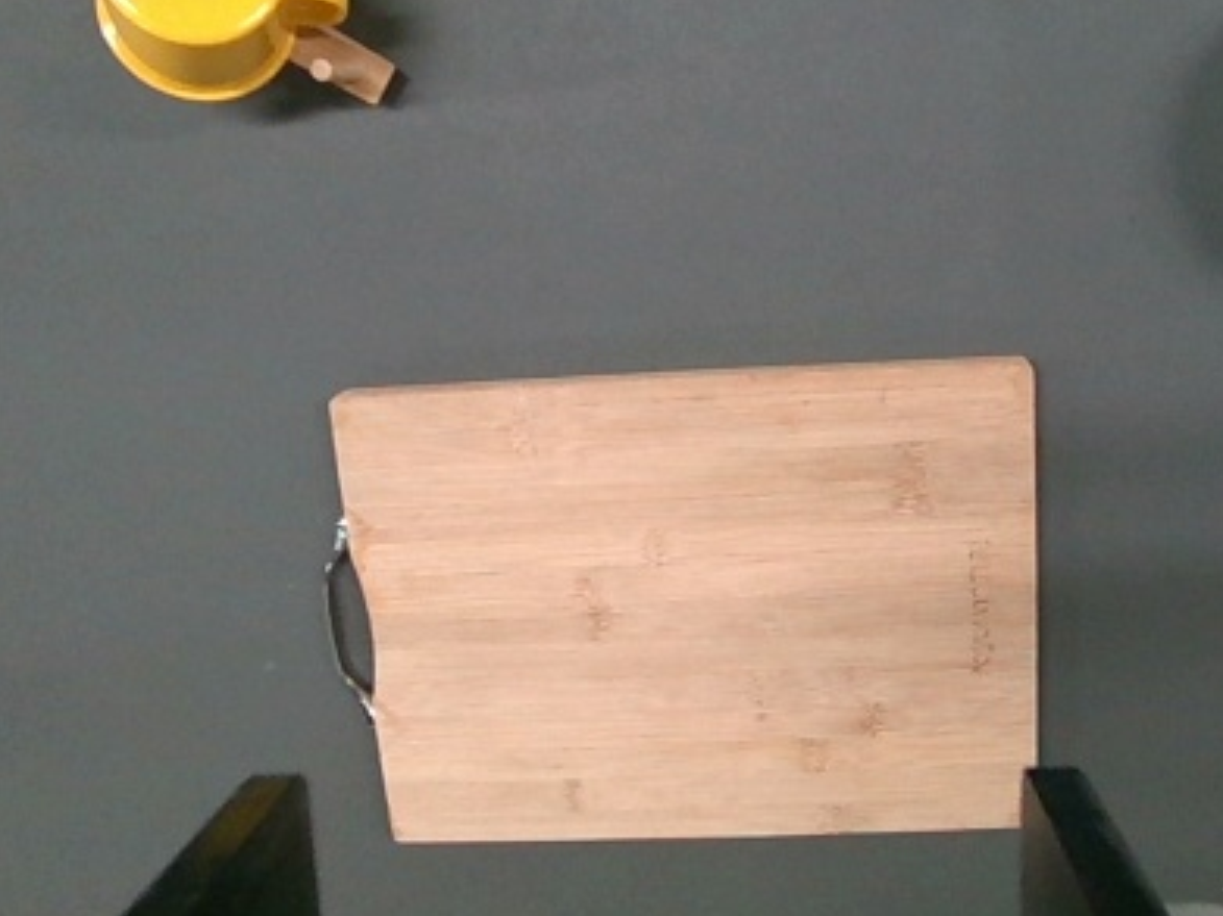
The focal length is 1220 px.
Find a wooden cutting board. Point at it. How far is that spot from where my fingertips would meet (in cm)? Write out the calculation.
Where the fingertips would meet: at (671, 849), depth ≈ 16.4 cm
Wooden cutting board: at (686, 604), depth ≈ 59.3 cm
Ahead = object depth − fingertip depth = 59.3 − 16.4 = 42.9 cm
Right of the fingertips ≈ -2.0 cm
Down from the fingertips ≈ 4.2 cm
Total distance = √(ahead² + right² + down²) = √(42.9² + (-2.0)² + 4.2²) = 43.2 cm
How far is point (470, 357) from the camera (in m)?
0.580
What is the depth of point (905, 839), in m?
0.623
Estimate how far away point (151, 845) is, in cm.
64.5
